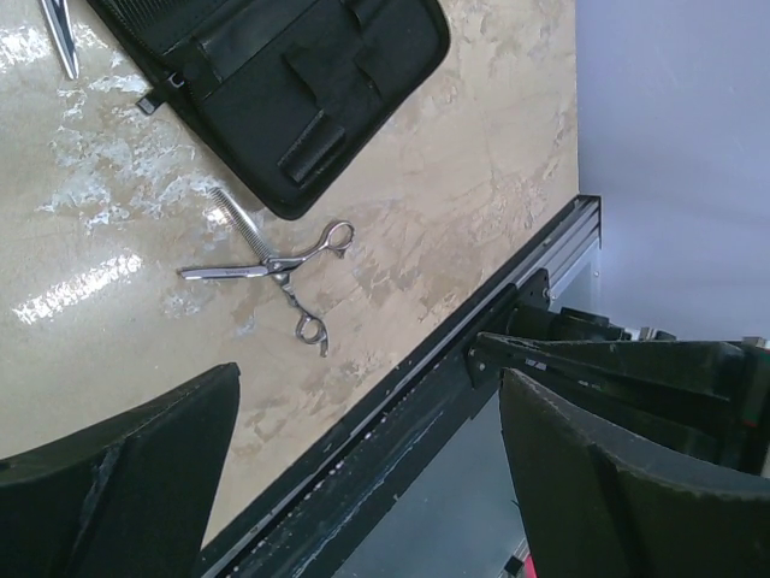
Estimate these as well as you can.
1. Is the black case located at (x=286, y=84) on the left or right of the gripper as seen in the photo? Tell me briefly.
Going by the photo, left.
2. Distance from the end of the fingers to the scissors located at (x=60, y=27), please. Tell me briefly.
The fingertips are 0.233 m from the scissors located at (x=60, y=27).
3. how much further does the gripper need to advance to be level with the black case
Tell me briefly.
Approximately 0.225 m.
